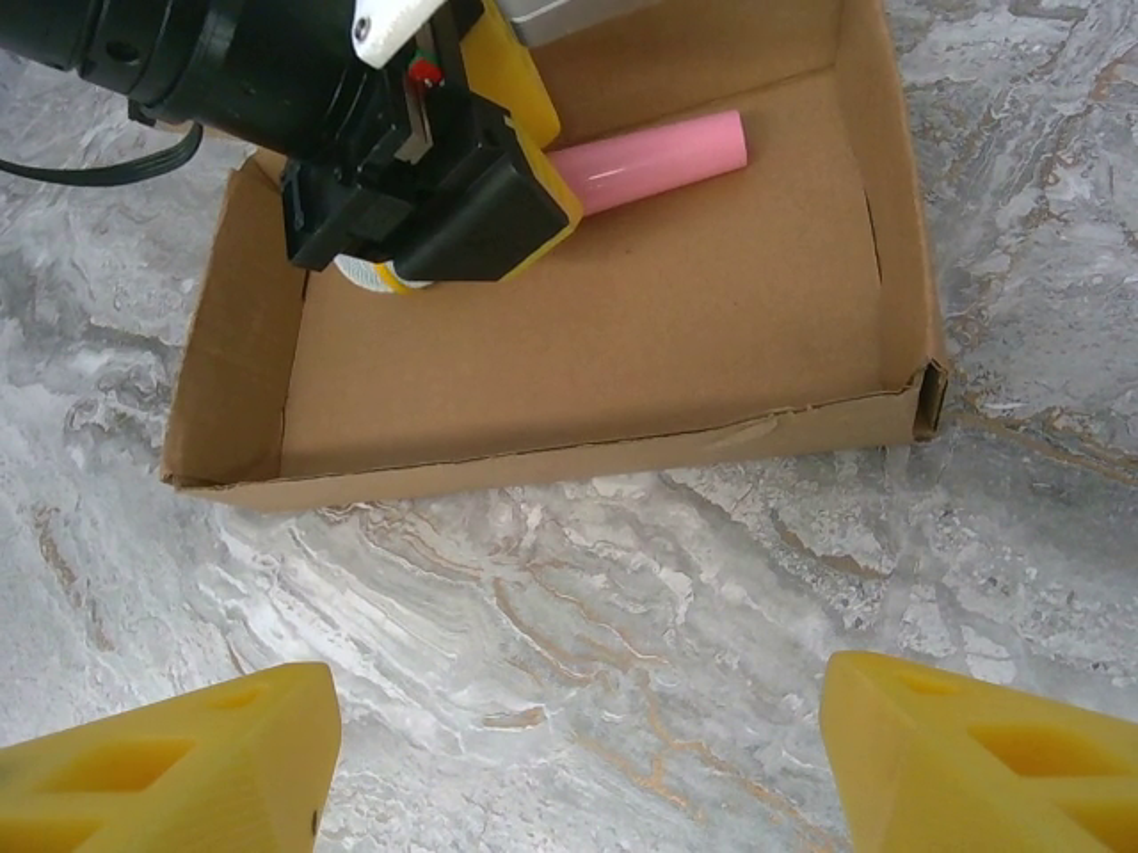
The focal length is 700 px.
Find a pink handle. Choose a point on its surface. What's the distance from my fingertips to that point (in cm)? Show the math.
Where the fingertips would meet: at (579, 690), depth ~ 9.3 cm
Pink handle: at (610, 173), depth ~ 26.9 cm
Forward = object depth - fingertip depth = 26.9 - 9.3 = 17.6 cm
Right of the fingertips ~ 1.4 cm
Down from the fingertips ~ -13.4 cm
Straight-line distance = sqrt(forward**2 + right**2 + down**2) = sqrt(17.6**2 + 1.4**2 + (-13.4)**2) = 22.2 cm
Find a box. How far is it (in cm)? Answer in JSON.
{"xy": [744, 315], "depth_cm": 25.7}
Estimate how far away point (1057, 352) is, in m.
0.211
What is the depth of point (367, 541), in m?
0.292
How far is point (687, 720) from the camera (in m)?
0.218
